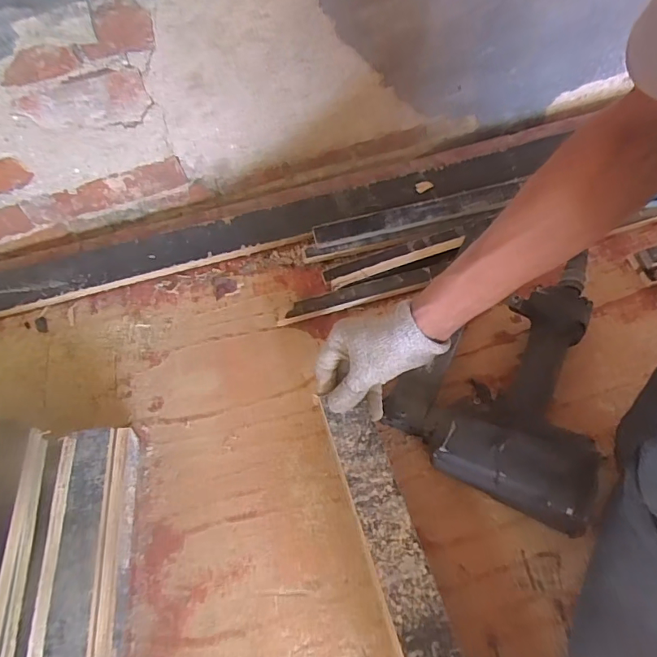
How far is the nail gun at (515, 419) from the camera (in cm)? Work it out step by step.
Endpoints: (575, 256), (574, 537)
Physical size ~ 32.0 cm
Size in pixels = sqrt((575 - 574)**2 + (537 - 256)**2) = 281 px
Focal length ~ 460 px
Distance from the camera = focal length * physical size / size in pixels = 460 * 32.0 / 281 = 52.4 cm
